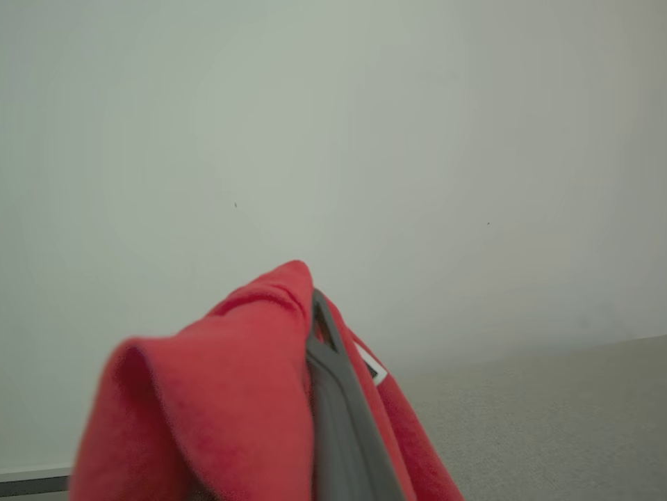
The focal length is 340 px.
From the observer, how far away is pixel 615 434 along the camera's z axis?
361 mm

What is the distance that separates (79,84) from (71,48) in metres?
0.05

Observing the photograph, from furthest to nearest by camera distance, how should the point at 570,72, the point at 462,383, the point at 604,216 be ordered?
the point at 604,216
the point at 570,72
the point at 462,383

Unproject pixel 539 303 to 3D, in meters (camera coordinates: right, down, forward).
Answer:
(0.483, 0.125, 0.835)

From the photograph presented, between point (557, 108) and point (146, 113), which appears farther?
point (557, 108)

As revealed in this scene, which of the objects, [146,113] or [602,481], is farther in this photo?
[146,113]

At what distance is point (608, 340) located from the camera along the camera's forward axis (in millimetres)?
914

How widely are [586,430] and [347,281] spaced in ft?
1.45

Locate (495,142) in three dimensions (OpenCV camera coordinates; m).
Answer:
(0.324, -0.217, 0.734)

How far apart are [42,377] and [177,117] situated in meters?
0.55

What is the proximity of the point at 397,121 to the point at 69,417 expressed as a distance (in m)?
0.87

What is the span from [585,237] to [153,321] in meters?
0.97

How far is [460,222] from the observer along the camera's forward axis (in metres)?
0.75

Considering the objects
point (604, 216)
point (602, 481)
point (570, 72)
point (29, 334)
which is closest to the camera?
point (602, 481)

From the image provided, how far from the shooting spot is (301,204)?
65.9 centimetres

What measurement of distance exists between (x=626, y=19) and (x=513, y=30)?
0.906 ft

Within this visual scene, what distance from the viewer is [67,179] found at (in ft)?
1.79

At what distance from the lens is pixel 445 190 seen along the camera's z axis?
72.7 cm

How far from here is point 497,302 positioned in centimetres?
80.7

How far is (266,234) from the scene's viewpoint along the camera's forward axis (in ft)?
2.14

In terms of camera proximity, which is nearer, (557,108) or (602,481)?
(602,481)

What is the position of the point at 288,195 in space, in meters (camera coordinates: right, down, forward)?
(-0.087, -0.103, 0.650)

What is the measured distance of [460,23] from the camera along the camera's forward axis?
0.68 meters
